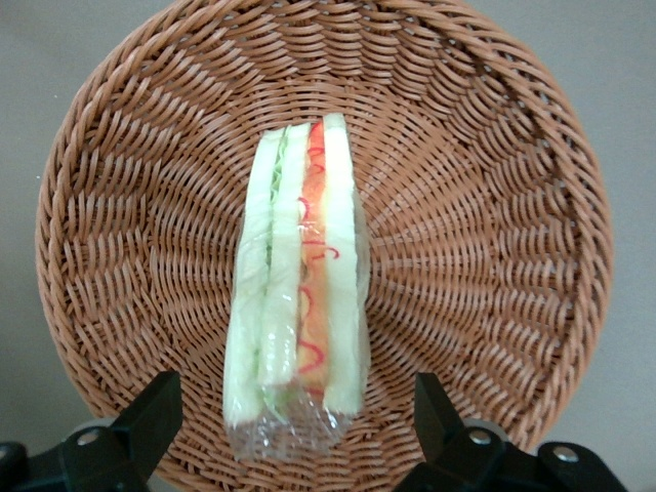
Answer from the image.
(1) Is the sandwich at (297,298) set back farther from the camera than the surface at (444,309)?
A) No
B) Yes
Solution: A
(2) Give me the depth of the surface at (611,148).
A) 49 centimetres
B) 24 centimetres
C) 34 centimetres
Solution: B
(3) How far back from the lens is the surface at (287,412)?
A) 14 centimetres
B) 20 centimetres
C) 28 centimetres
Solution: A
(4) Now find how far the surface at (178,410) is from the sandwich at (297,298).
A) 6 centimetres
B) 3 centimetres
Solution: A
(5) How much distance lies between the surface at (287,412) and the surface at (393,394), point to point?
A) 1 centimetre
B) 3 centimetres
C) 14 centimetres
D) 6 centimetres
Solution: C
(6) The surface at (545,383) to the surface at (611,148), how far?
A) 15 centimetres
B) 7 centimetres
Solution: A
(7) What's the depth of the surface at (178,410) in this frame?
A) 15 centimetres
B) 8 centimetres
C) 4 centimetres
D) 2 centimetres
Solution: A
